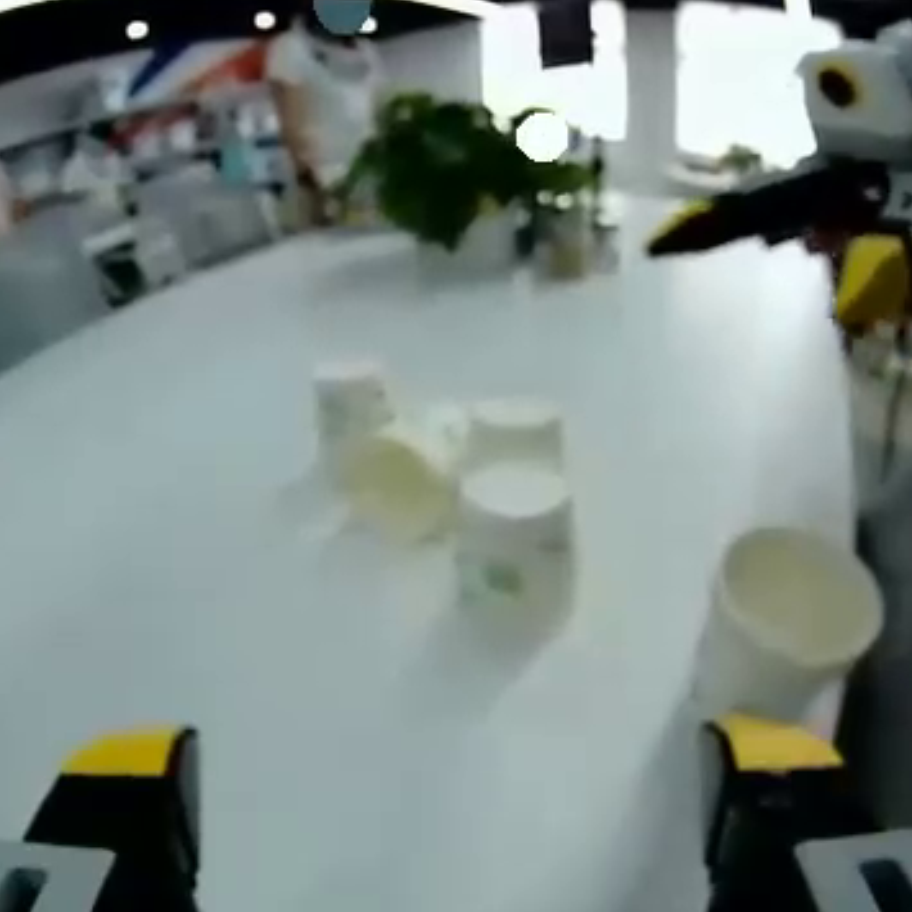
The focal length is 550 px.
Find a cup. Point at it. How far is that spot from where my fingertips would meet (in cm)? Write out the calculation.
Where the fingertips would meet: at (425, 709), depth ≈ 12.4 cm
Cup: at (515, 553), depth ≈ 24.8 cm
Forward = object depth - fingertip depth = 24.8 - 12.4 = 12.4 cm
Right of the fingertips ≈ 3.9 cm
Down from the fingertips ≈ -2.5 cm
Distance = √(forward² + right² + down²) = √(12.4² + 3.9² + (-2.5)²) = 13.2 cm
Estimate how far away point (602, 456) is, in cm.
41.1
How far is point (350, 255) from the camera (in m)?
1.016
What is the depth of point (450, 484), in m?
0.324
